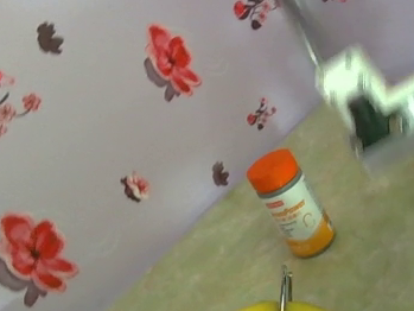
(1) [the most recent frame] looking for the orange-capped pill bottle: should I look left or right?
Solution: Right.
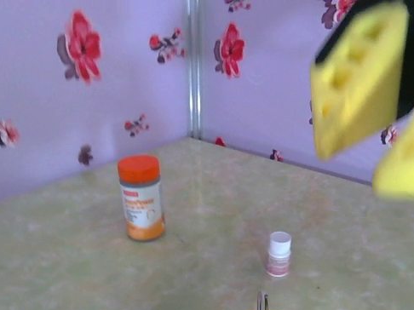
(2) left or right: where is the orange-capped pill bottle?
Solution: Left.
